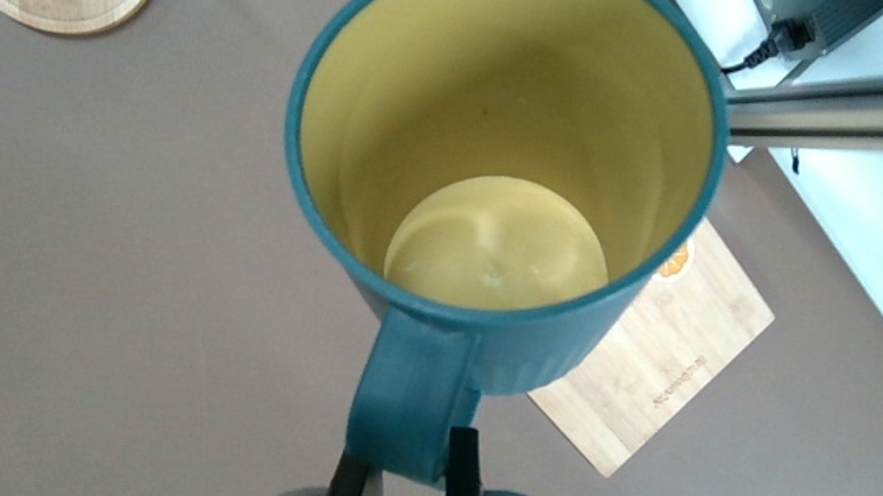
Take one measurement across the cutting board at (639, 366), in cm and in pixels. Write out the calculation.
Actual size ≈ 23.9 cm
Edge pixels: (568, 437), (740, 268)
Size in the image = √((740 − 568)² + (437 − 268)²) = 241 px
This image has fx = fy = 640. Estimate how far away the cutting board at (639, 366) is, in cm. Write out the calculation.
Depth = focal length × actual size / size in the image = 640 × 23.9 / 241 = 63.5 cm
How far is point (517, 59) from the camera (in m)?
0.166
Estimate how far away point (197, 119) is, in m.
0.506
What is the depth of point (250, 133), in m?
0.517
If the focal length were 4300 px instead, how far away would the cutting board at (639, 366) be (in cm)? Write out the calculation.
Depth = focal length × actual size / size in the image = 4300 × 23.9 / 241 = 426.4 cm
